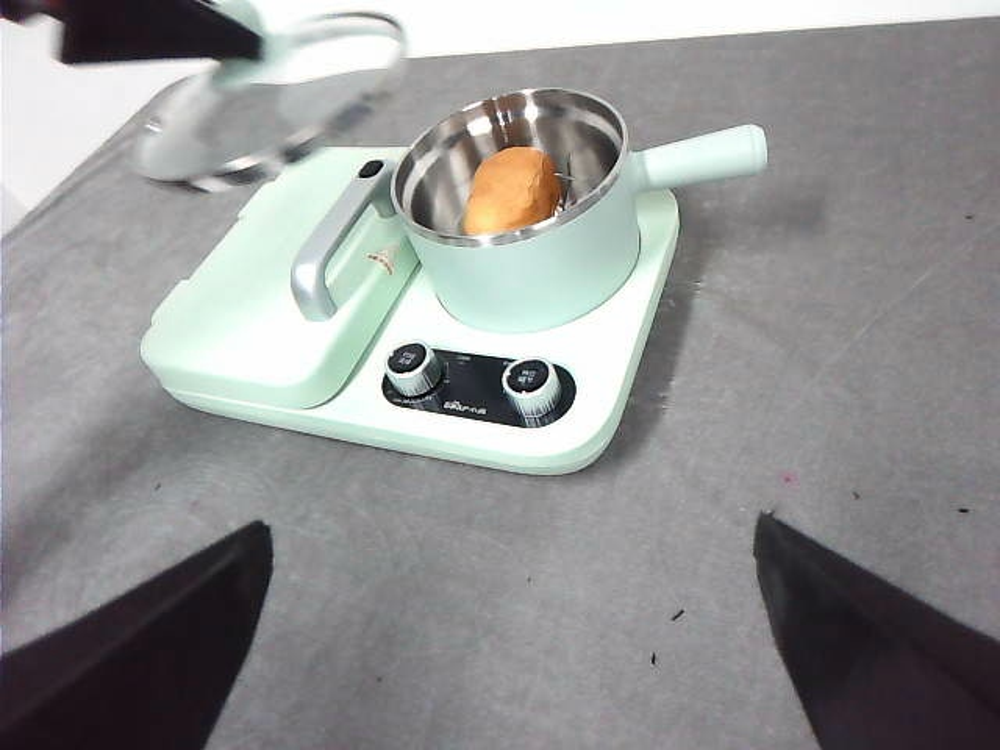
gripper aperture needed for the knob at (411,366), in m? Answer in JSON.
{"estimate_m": 0.034}
